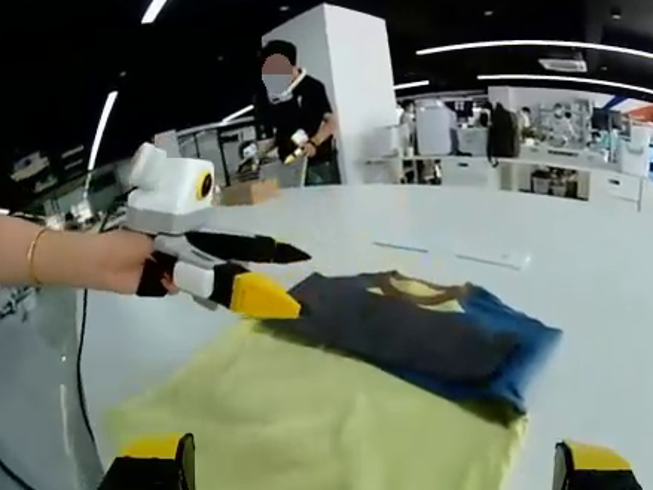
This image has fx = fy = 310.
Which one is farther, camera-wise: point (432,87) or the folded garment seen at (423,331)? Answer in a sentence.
Point (432,87), it's more distant.
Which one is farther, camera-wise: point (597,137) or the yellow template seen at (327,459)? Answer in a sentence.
Point (597,137), it's more distant.
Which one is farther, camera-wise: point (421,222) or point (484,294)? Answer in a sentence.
Point (421,222), it's more distant.
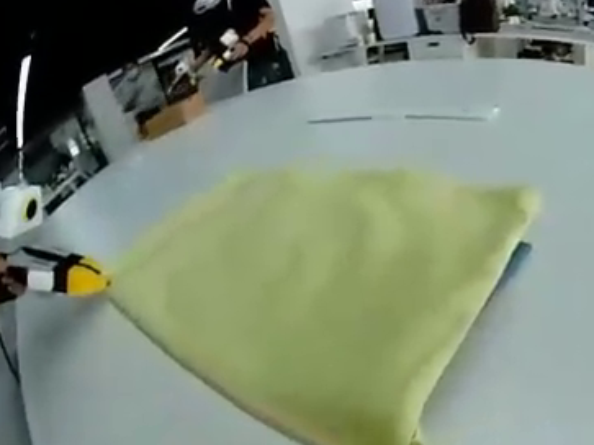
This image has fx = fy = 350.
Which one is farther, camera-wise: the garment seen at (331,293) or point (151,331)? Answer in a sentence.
Point (151,331), it's more distant.
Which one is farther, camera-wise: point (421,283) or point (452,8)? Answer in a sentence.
Point (452,8), it's more distant.
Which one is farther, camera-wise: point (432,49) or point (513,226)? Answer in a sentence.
Point (432,49), it's more distant.
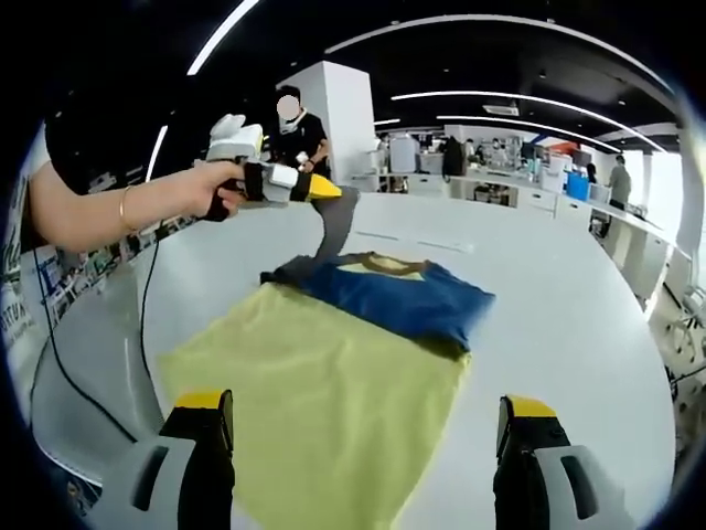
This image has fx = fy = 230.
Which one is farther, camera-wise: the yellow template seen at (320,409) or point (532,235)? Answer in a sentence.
Point (532,235), it's more distant.
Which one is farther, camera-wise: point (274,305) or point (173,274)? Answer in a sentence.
Point (173,274), it's more distant.
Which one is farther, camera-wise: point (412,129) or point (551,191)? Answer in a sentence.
Point (412,129), it's more distant.
